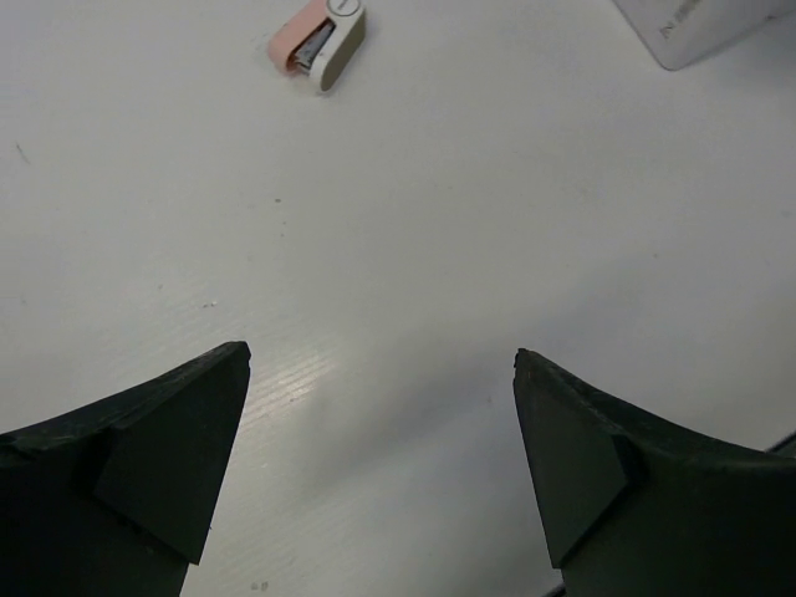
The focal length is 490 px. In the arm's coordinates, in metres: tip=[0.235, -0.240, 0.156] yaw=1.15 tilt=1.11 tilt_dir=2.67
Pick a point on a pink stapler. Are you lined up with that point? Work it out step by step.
Pink stapler: at (319, 40)
Going straight down, the gripper lands at: (365, 385)
Offset right in the image ≈ -0.035 m
Offset up in the image ≈ 0.211 m
Image right, in the arm's axes = (cos(yaw), sin(yaw)) = (cos(1.15), sin(1.15)) = (0.408, 0.913)
Image up, in the arm's axes = (-sin(yaw), cos(yaw)) = (-0.913, 0.408)
Move = offset right * image right + offset up * image up = -0.035 * (0.408, 0.913) + 0.211 * (-0.913, 0.408) = (-0.207, 0.054) m
Target = tip + move = (0.235, -0.240) + (-0.207, 0.054) = (0.028, -0.186) m
Distance to move = sqrt((-0.207)^2 + 0.054^2) = 0.214 m
Lined up (within 0.02 m)? 0.214 >= 0.02, so no
